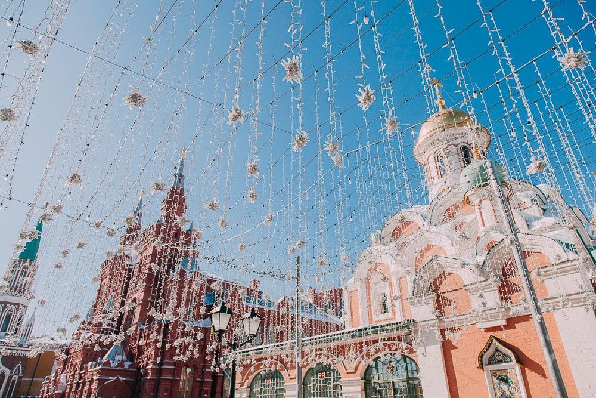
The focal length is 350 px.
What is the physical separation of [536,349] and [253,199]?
9.14 meters

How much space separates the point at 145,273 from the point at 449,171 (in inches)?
1033

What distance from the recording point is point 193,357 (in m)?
26.5

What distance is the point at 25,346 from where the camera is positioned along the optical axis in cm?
4866

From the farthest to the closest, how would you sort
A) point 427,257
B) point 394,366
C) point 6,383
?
point 6,383 > point 427,257 > point 394,366

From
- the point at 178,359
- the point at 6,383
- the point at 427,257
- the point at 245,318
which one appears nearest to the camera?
the point at 245,318

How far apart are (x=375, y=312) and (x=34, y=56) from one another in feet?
53.1

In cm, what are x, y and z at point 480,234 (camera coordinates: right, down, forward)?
(779, 153, 1479)

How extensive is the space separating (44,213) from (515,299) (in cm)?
1350

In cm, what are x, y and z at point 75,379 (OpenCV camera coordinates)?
(-1725, 1403, 2684)

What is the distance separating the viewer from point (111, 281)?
37.3m

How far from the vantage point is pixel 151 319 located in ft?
94.2

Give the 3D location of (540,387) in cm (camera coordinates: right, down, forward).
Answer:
(663, 514, 943)

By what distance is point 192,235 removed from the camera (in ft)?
33.7

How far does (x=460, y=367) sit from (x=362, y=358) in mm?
3403

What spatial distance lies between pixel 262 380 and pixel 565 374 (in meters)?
12.3

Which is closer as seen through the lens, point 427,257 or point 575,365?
point 575,365

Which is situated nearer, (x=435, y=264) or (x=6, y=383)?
(x=435, y=264)

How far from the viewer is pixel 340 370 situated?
1348 cm

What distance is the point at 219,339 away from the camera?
307 inches

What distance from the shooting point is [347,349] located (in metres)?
13.5

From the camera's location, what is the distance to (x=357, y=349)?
13195 millimetres

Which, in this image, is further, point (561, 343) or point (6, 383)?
point (6, 383)
